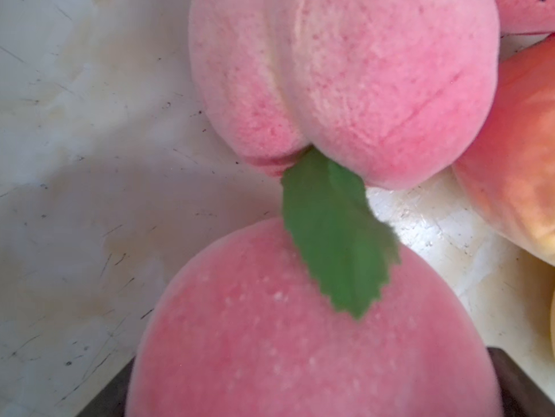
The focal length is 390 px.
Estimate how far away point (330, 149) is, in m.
0.071
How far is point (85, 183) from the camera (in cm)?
11.6
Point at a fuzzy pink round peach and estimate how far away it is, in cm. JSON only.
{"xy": [297, 409], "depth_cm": 5.6}
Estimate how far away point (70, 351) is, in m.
0.115
